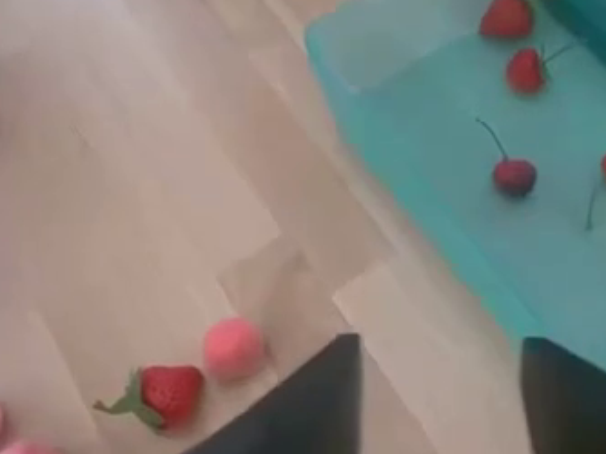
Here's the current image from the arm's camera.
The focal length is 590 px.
Question: To avoid a collision with the dark red cherry at (x=516, y=177), should the gripper sidestep left or right?
Answer: Left

Question: Would the fingertips undershoot the dark red cherry at (x=516, y=177) if the gripper advanced 19 cm?
Answer: Yes

